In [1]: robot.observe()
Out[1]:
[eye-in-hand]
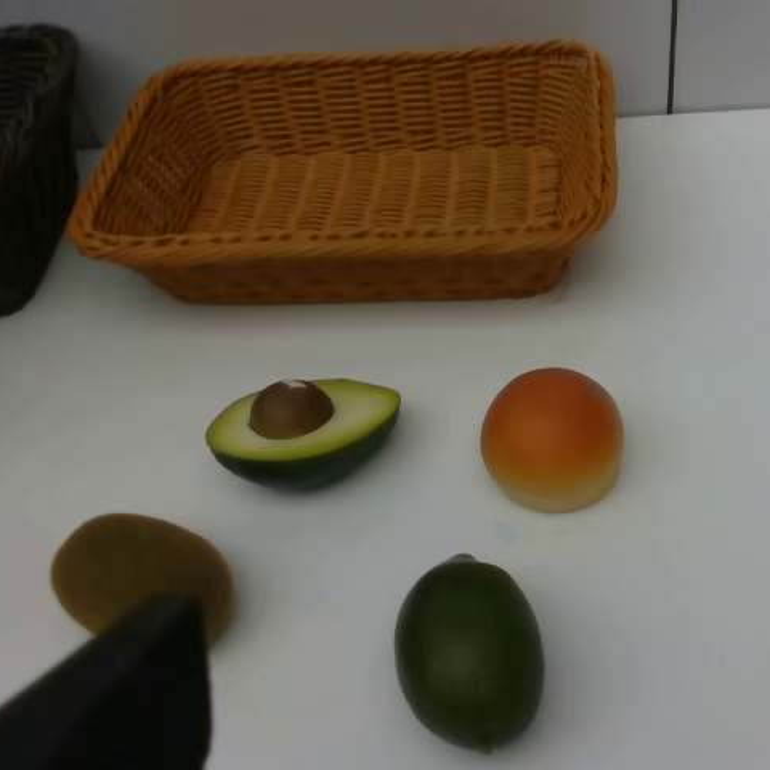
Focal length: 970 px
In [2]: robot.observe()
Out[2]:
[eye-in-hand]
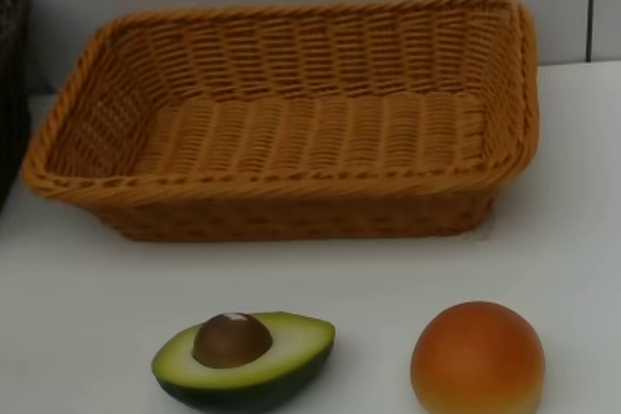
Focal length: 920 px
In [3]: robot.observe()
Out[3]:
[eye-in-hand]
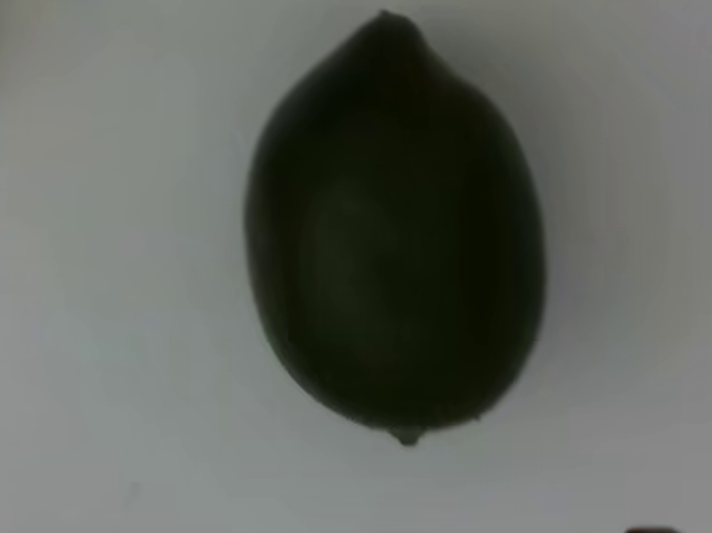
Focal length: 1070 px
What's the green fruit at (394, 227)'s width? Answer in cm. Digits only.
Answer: 7.1
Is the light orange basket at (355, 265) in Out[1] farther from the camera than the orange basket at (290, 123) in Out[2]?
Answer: no
